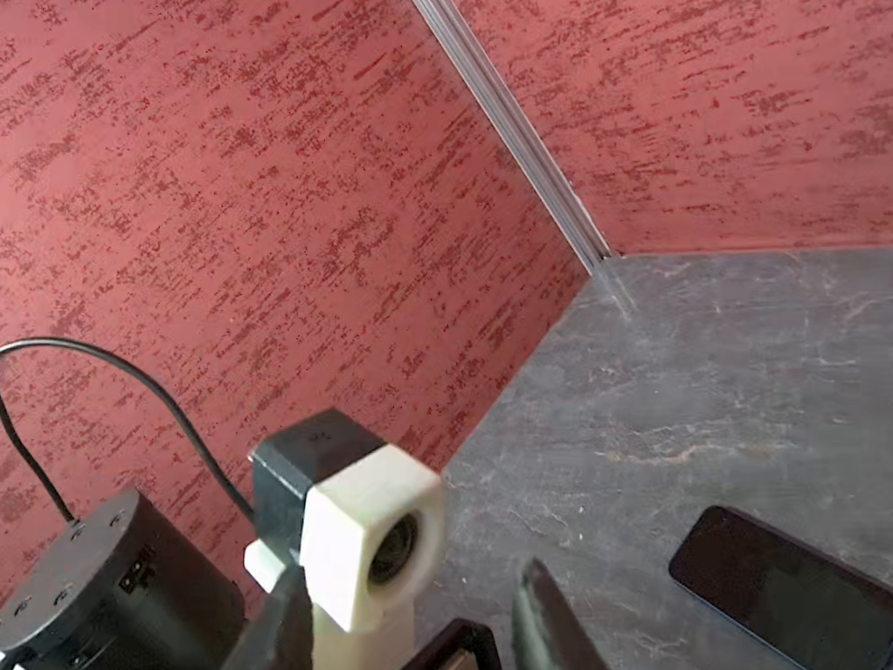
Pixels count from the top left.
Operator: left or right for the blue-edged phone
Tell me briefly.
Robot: The answer is right.
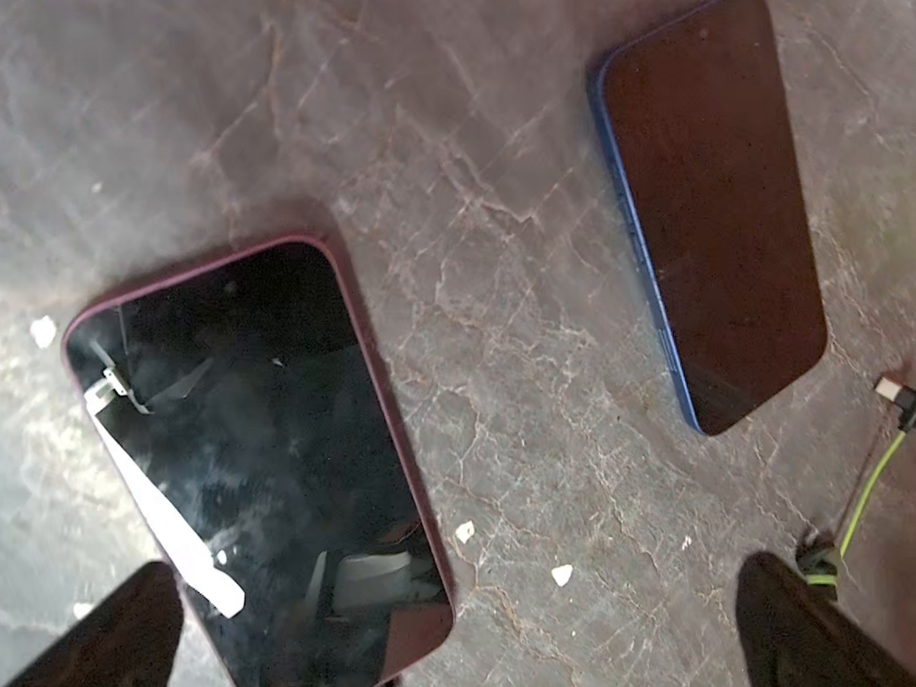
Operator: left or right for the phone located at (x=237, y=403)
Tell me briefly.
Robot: The answer is left.
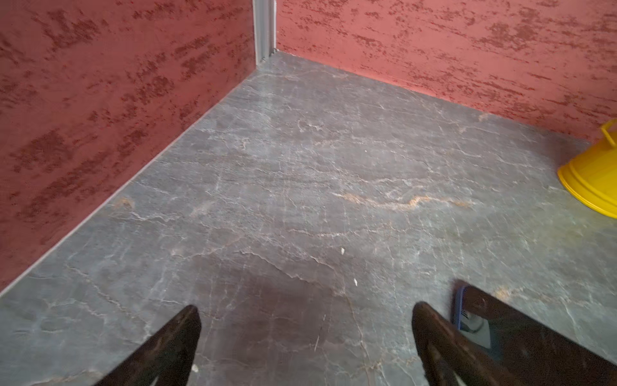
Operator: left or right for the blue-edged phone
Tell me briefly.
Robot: The answer is right.
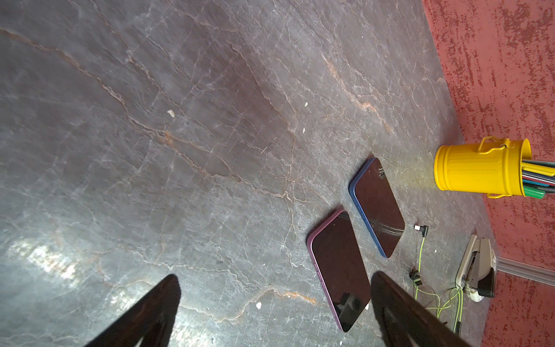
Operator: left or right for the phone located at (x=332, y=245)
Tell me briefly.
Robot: The answer is right.
